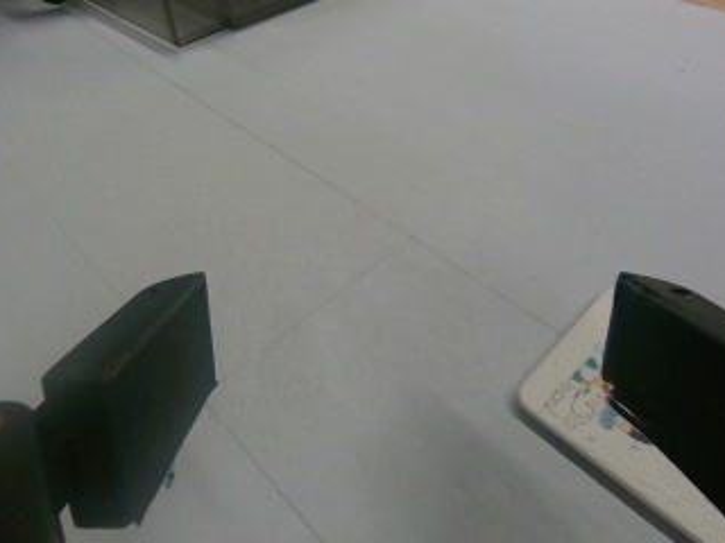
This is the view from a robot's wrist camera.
measured depth of the spot at column 284, row 290	17.1 cm
depth to the spot at column 490, row 195	20.2 cm
the spot at column 717, row 342 depth from viewpoint	7.1 cm
farther object (the spot at column 474, row 125 | the spot at column 485, row 26)	the spot at column 485, row 26
the spot at column 57, row 166 camera depth	22.2 cm
the spot at column 685, row 177 depth (from camera)	20.7 cm
3D dist the spot at column 717, row 342 to the spot at column 490, row 195	13.7 cm
d(the spot at column 685, row 177, the spot at column 485, row 26)	16.4 cm
